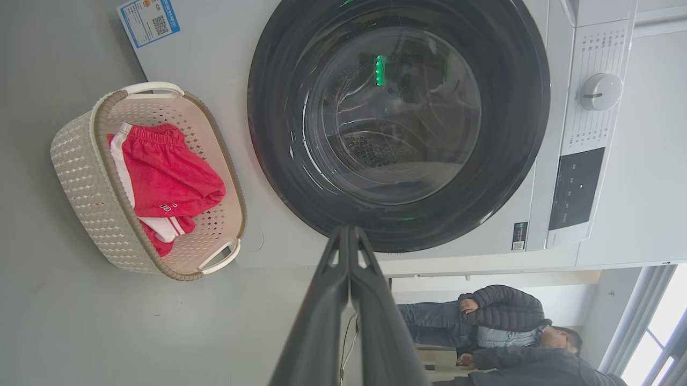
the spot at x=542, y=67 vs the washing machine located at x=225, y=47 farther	the washing machine located at x=225, y=47
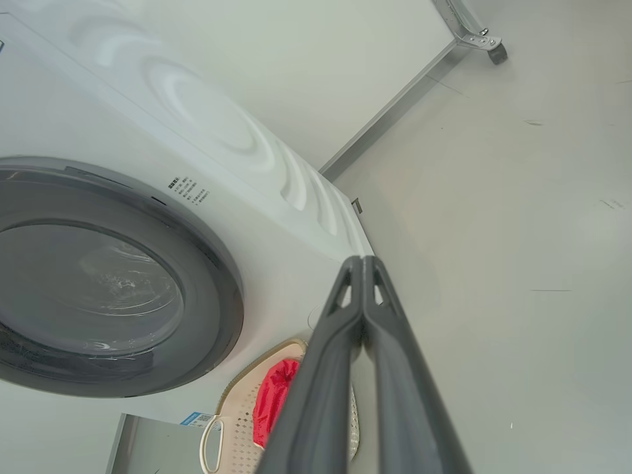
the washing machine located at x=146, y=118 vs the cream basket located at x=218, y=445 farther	the cream basket
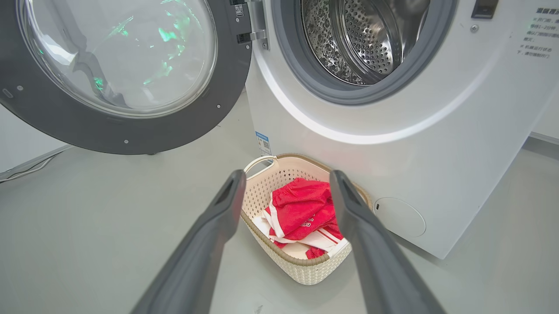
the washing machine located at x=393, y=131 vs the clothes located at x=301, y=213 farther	the clothes
